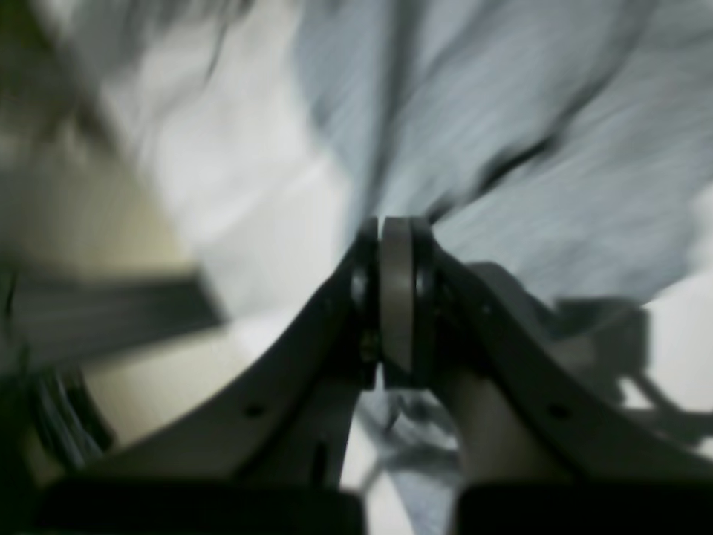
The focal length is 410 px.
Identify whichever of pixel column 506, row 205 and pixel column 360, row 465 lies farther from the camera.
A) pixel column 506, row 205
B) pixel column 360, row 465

B

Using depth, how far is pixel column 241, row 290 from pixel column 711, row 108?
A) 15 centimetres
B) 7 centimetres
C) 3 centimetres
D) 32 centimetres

D

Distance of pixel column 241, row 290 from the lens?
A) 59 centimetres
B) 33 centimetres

B

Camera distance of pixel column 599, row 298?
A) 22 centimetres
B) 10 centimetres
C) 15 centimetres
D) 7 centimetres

A

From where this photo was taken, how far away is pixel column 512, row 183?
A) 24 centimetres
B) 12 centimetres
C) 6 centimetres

A

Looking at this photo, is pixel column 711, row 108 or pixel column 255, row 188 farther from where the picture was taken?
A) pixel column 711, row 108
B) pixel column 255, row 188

B

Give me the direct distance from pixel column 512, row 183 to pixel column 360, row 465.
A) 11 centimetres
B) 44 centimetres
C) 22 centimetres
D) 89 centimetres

C

